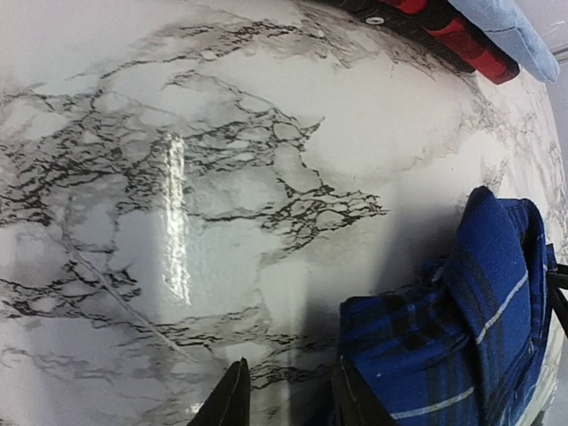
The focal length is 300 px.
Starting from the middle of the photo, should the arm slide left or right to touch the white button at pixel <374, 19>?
Right.
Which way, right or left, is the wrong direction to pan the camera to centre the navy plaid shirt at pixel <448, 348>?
Left.
